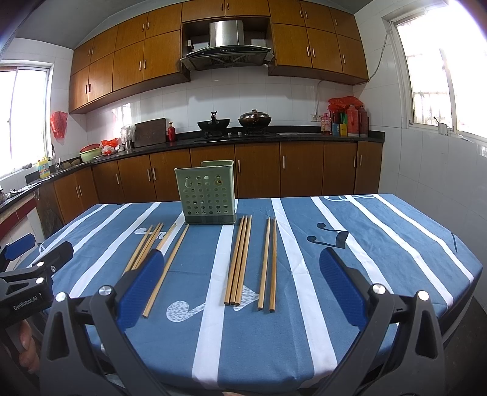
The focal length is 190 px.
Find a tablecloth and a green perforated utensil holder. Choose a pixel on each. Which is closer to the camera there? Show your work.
Tablecloth: at (380, 244), depth ~ 30.9 cm
Green perforated utensil holder: at (207, 193), depth ~ 41.9 cm
Depths: 30.9 < 41.9
Answer: tablecloth
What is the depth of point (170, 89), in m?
1.76
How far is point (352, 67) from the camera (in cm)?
138.5
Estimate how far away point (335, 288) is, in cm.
8.5
